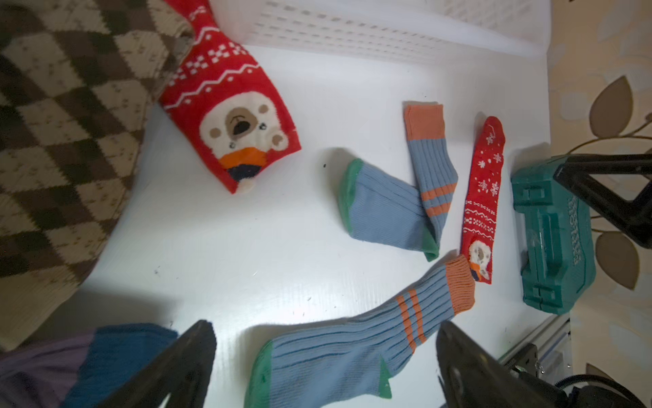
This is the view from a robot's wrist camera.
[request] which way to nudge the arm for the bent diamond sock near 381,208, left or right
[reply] Right
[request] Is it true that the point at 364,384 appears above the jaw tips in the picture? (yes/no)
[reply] No
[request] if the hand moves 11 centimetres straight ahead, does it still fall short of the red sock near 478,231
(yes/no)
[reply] Yes
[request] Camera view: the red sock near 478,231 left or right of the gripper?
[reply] Right
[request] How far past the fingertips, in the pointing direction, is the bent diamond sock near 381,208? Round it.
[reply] 16 centimetres
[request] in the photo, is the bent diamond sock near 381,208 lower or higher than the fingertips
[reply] Higher
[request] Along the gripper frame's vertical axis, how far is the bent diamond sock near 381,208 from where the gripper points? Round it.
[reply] 3 centimetres down
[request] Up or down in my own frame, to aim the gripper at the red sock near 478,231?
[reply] Down
